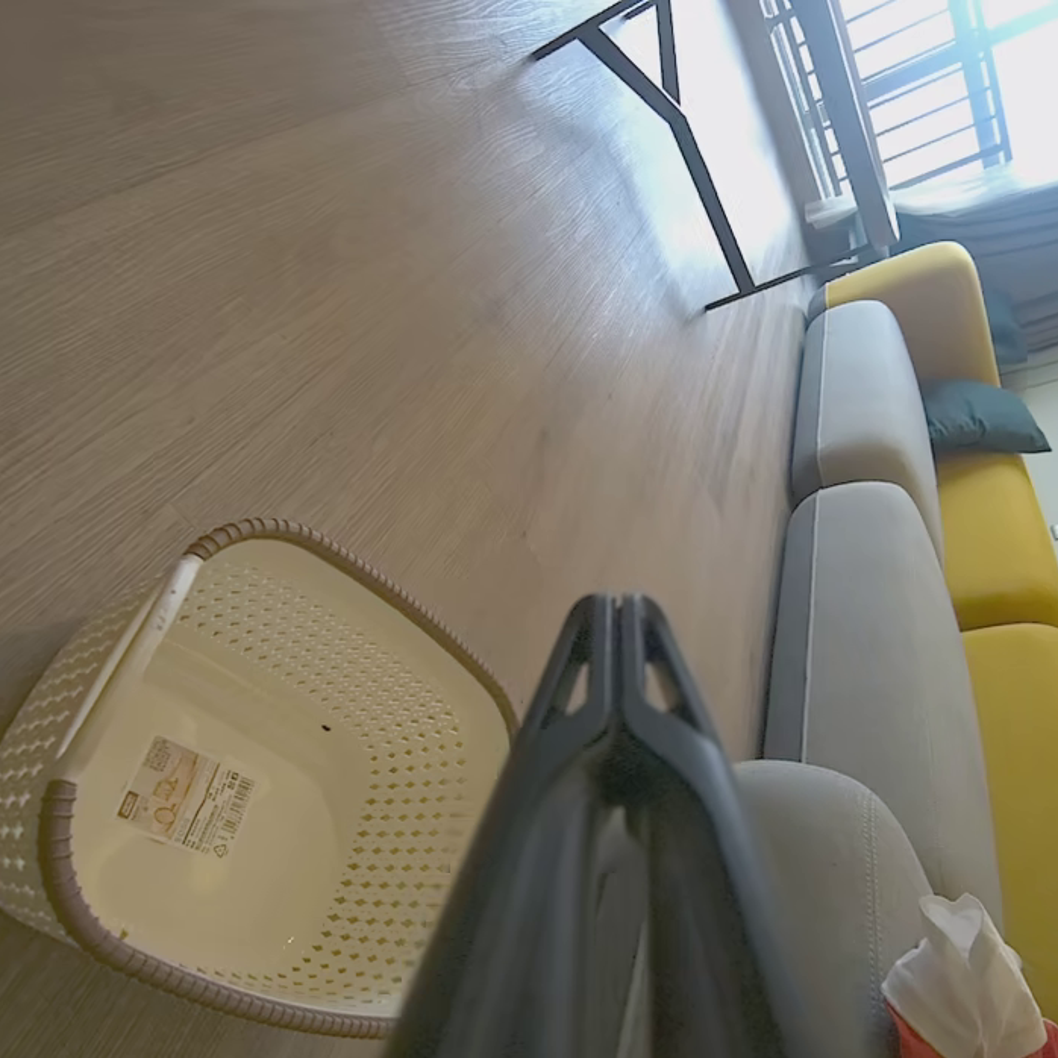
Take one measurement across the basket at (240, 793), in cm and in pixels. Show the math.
True span ≈ 22.7 cm
Edges: (147, 983), (355, 560)
Span in the image = √((355 - 147)² + (983 - 560)²) = 471 px
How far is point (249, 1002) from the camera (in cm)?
33.7
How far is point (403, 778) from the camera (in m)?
0.576
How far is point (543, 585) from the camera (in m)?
0.906
